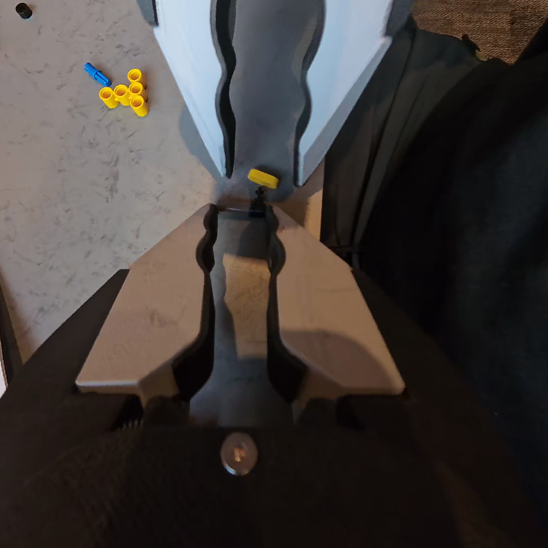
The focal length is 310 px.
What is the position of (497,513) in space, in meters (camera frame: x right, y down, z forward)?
(0.033, 0.035, 0.055)

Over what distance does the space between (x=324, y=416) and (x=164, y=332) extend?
0.130ft

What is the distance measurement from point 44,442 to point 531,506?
191mm

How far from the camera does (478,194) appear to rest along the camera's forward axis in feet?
0.520

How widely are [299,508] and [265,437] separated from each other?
0.010m

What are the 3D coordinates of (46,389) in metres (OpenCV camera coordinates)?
(-0.047, 0.023, 0.061)

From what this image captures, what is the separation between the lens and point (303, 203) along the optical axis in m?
0.154

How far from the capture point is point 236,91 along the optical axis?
15.5 centimetres

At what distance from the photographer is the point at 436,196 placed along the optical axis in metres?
0.183

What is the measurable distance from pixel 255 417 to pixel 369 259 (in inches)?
5.34

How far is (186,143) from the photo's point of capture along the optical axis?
0.501 feet

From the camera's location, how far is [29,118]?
14.9 cm

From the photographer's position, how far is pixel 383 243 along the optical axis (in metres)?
0.217

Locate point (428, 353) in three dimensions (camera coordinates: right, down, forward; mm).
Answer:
(34, 17, 77)

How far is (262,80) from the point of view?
0.156m

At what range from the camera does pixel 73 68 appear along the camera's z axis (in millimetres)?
152
